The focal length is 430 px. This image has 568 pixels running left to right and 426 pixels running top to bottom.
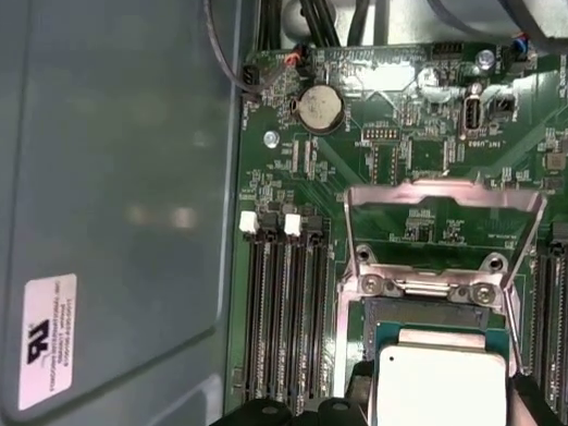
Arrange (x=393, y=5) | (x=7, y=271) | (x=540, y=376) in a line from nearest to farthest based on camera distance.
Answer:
(x=7, y=271)
(x=540, y=376)
(x=393, y=5)

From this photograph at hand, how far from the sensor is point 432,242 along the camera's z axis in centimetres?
18.6

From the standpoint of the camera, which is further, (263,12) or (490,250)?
(263,12)

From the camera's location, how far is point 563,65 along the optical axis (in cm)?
17.4

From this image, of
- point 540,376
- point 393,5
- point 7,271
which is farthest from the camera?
point 393,5

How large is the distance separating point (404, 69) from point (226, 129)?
0.085 m

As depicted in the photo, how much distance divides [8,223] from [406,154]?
0.152 m

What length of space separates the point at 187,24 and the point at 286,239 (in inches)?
3.82

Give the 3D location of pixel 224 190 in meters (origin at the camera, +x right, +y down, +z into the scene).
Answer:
(-0.028, -0.011, 0.204)

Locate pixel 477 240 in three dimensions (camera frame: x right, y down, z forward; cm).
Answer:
(8.2, 1.2, 18.1)

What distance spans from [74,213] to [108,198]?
0.54 inches

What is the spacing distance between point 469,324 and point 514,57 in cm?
10.6

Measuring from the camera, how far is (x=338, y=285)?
19.4 centimetres

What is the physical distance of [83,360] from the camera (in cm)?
11.8

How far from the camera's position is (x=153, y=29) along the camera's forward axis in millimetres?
143

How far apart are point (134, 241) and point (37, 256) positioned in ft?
0.126

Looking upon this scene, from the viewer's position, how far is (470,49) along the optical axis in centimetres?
18.4

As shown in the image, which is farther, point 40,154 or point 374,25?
point 374,25

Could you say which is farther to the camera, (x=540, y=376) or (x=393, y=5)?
(x=393, y=5)

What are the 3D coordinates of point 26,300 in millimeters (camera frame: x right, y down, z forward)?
(-59, 20, 99)

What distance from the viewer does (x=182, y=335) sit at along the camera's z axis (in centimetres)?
17.1

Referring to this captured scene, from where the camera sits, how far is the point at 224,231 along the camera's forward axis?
204 millimetres

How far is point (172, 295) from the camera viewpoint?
0.163 metres
